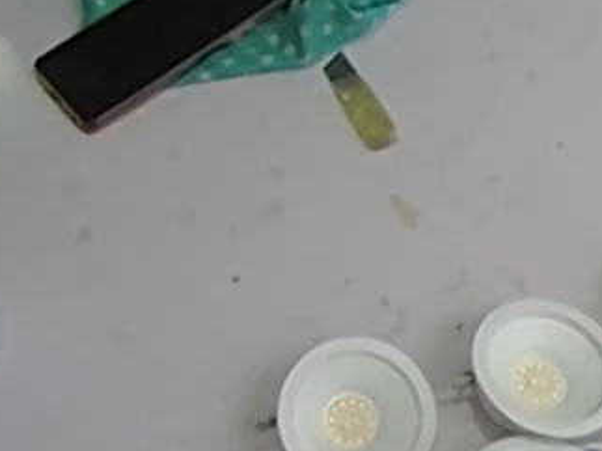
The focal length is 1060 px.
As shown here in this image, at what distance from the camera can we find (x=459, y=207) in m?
0.587

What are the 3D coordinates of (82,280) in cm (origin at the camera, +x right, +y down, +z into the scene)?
(-11.5, 2.9, 58.0)

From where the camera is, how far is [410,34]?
26.57 inches

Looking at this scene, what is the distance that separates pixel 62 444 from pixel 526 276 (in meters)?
0.250

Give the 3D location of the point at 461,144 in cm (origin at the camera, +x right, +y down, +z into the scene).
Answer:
(9.3, -4.7, 61.0)

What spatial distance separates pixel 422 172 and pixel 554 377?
15.4 cm

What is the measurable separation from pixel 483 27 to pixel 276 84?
0.135m

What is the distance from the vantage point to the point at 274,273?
22.90 inches

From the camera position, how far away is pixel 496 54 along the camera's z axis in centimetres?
64.7

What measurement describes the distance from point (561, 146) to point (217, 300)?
0.703ft

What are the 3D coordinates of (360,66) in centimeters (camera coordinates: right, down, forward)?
(3.8, -10.0, 66.8)

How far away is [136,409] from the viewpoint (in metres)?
0.539

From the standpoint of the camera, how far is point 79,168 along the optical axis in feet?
2.126

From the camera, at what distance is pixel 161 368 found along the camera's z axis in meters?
0.551

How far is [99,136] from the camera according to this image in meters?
0.656

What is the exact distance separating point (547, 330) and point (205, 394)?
0.566 feet

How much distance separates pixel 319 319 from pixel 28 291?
15.0cm

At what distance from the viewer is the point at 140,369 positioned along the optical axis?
1.804 ft
